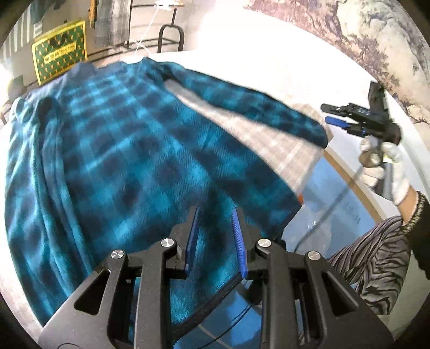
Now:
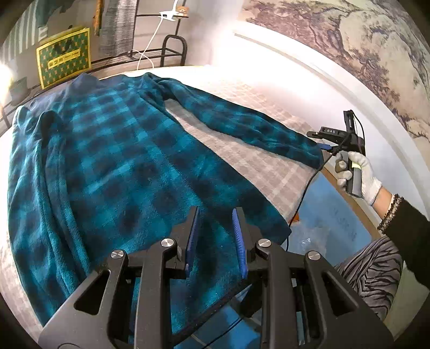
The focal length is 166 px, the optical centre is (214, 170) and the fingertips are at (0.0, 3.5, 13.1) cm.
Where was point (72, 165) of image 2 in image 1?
[69, 145]
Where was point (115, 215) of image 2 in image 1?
[113, 192]
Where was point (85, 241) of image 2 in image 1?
[80, 220]
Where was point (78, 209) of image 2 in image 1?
[75, 188]
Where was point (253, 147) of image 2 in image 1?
[257, 123]
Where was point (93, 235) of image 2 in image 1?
[90, 215]
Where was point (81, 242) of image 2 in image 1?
[76, 222]
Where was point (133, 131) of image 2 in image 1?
[132, 109]
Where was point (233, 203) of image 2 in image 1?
[240, 174]
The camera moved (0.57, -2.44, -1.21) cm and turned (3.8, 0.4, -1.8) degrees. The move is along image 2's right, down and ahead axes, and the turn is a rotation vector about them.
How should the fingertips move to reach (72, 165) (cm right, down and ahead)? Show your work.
Same point in image 1: (69, 145)
Lens distortion: too large to triangulate
Depth by eye ≈ 19.6 cm
Right of the camera ≈ -23.2 cm
Down from the camera ≈ -0.8 cm
From the fingertips = (right, down, depth) − fingertips = (-23.2, -0.8, 19.6) − (0.0, 3.5, 13.1) = (-23.2, -4.3, 6.5) cm
Is that point where the fingertips would close? no
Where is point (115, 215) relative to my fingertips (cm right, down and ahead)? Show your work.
Same point in image 1: (113, 192)
Lens distortion: too large to triangulate
Depth by eye ≈ 17.4 cm
Right of the camera ≈ -12.3 cm
Down from the camera ≈ 5.6 cm
From the fingertips = (right, down, depth) − fingertips = (-12.3, 5.6, 17.4) − (0.0, 3.5, 13.1) = (-12.3, 2.1, 4.3) cm
Is that point where the fingertips would close? no
